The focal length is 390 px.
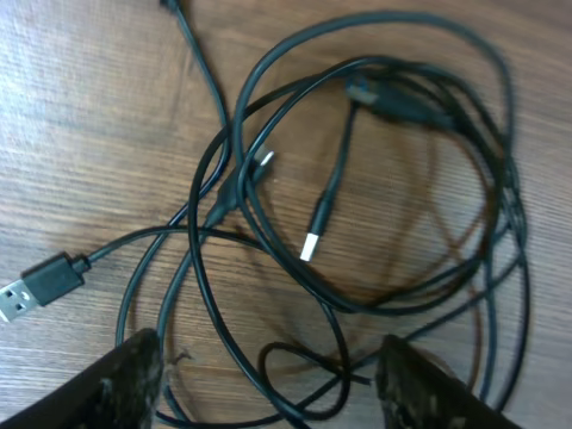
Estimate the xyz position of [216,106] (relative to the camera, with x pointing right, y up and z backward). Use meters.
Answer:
(-0.030, 0.046, -0.164)

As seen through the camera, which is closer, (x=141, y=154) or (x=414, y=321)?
(x=141, y=154)

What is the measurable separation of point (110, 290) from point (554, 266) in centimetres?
23.5

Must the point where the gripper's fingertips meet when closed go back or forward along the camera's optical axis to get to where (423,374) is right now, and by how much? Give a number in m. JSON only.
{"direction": "back", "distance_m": 0.023}

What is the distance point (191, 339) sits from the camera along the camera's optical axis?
18.2cm

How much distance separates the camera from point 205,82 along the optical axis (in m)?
0.162

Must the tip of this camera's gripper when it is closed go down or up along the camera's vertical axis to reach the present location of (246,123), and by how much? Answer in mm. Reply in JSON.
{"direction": "up", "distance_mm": 74}

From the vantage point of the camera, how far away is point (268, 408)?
0.649ft

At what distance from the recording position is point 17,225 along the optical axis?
15.6 cm

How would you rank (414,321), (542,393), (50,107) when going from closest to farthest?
(50,107)
(414,321)
(542,393)

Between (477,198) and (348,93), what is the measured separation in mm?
88

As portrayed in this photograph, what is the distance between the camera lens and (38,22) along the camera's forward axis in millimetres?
144

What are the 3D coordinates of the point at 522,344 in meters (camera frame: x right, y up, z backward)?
(0.137, -0.076, -0.225)

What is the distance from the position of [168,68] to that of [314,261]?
108 mm

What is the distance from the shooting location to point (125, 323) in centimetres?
17.3

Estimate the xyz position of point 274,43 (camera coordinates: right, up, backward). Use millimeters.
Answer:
(-5, 73, -165)

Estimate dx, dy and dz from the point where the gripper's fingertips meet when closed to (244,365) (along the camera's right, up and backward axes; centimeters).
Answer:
(-1.5, -3.5, -8.2)

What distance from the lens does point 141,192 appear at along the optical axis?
6.46 inches

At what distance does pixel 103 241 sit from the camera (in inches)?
6.48

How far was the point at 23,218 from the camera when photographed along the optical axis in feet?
0.512

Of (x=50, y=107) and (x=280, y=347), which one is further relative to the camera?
(x=280, y=347)

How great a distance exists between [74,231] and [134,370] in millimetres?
106

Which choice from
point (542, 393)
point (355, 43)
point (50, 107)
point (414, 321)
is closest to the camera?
point (50, 107)

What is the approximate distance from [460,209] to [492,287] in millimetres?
51

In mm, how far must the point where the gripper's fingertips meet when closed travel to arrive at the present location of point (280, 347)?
102

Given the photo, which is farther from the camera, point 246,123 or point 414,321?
point 414,321

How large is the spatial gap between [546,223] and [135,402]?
222mm
